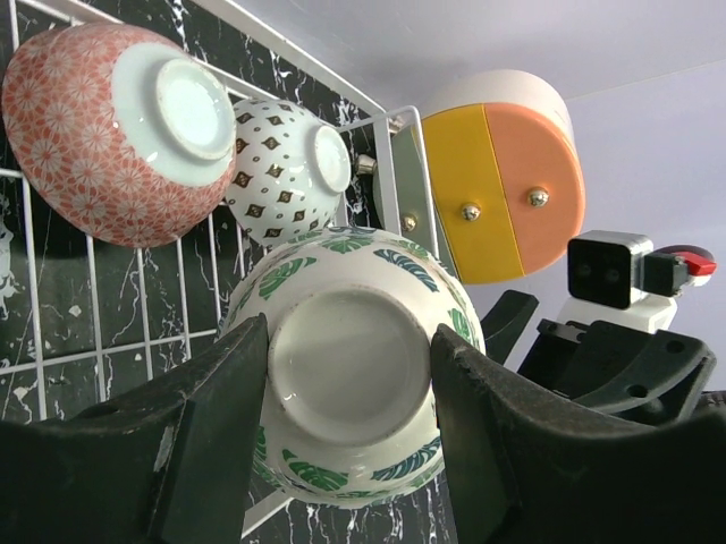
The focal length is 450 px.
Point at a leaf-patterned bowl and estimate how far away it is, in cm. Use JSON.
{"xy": [354, 299], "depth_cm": 14.8}
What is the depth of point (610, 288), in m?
0.265
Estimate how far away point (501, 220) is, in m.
0.516
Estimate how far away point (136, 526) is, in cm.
6.5
